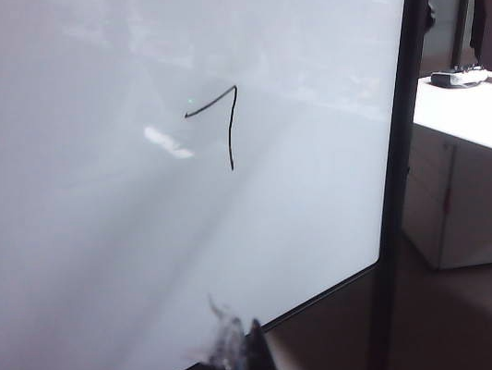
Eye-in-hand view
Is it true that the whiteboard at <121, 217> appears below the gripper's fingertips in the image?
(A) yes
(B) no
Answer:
(B) no
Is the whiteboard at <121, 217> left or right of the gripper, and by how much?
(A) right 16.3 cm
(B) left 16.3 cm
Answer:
(B) left 16.3 cm
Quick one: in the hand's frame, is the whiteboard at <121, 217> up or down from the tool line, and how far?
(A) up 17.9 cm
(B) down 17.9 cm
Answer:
(B) down 17.9 cm
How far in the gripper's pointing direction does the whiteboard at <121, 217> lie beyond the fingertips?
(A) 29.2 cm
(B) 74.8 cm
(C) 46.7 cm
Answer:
(A) 29.2 cm
